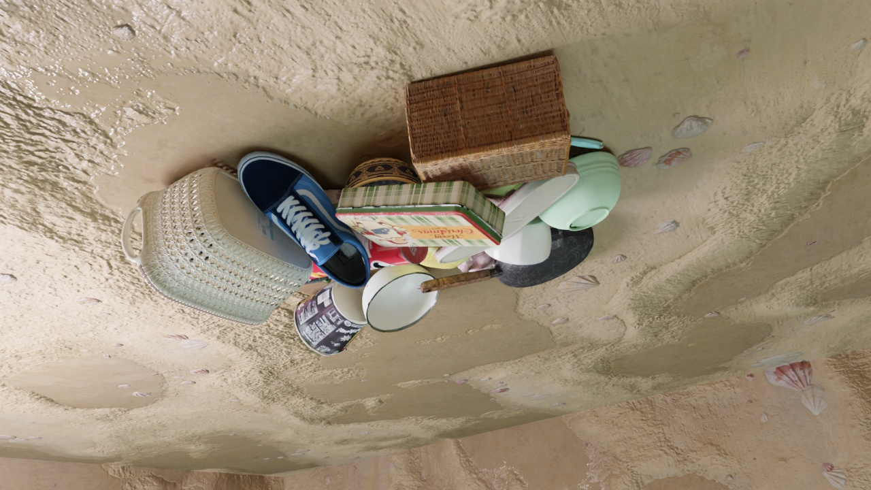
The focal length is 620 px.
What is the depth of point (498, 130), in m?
0.72
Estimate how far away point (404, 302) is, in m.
1.17
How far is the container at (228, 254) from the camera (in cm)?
89.6
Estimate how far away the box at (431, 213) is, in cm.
81.2
